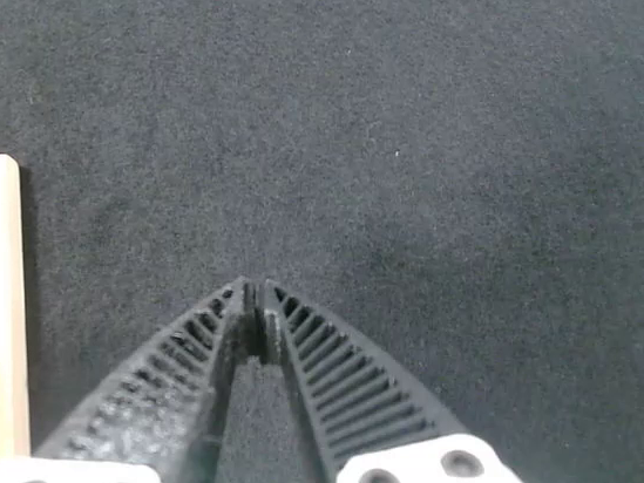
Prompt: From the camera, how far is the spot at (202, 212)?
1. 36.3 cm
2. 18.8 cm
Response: 2

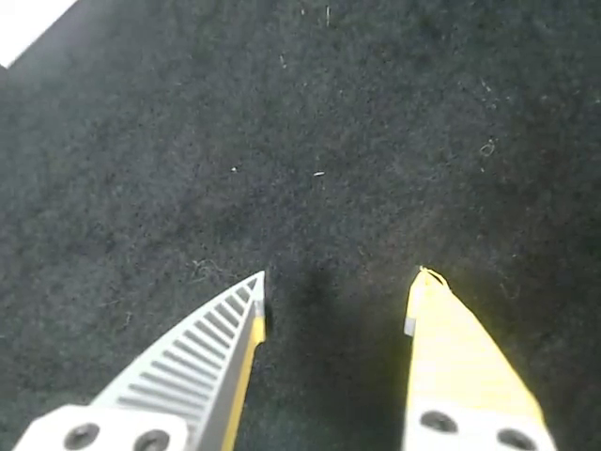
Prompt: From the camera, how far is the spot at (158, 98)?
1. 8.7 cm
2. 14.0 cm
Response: 2

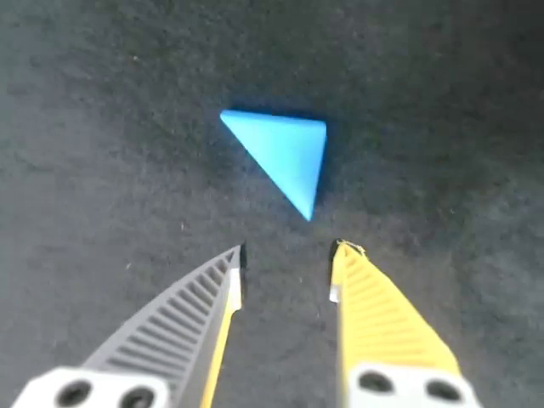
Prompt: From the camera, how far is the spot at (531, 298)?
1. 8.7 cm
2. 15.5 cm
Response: 2

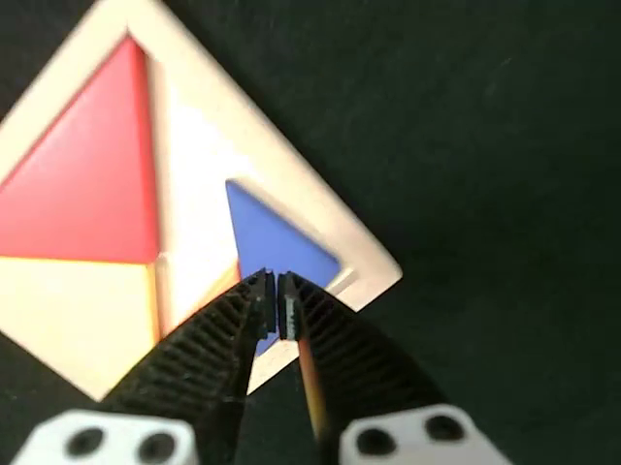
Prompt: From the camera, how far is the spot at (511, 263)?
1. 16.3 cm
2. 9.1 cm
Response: 1

